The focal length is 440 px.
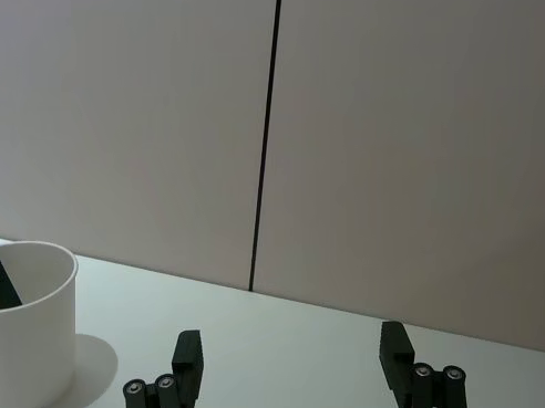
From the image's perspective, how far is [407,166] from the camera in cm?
41.0

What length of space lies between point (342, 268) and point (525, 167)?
0.202 metres

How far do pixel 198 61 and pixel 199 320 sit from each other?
0.264m

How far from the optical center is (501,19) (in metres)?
0.342

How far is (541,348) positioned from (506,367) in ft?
0.153

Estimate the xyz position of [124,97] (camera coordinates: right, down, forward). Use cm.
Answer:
(-14.8, -10.6, 44.0)

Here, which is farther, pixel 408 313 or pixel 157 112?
pixel 408 313

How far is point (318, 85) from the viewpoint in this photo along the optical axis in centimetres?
39.7

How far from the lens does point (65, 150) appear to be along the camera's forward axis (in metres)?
0.479

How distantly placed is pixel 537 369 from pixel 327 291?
0.238 m

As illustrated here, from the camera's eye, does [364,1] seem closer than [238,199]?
Yes

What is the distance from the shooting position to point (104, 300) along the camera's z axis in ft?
1.550

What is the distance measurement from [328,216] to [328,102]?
11.7cm

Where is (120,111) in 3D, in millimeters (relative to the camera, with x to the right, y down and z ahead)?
(-155, -95, 447)

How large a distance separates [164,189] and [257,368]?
0.212 metres

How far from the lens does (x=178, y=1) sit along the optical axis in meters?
0.391

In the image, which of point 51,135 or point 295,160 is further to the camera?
point 51,135

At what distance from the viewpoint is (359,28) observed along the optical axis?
0.369 meters

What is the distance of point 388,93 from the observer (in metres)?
0.386

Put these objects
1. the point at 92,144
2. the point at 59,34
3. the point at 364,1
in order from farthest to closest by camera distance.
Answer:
the point at 92,144
the point at 59,34
the point at 364,1

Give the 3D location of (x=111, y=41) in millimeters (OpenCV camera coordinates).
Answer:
(-153, -155, 418)

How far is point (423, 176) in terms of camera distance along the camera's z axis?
0.410m

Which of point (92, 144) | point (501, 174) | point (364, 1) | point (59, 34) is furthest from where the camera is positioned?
point (92, 144)
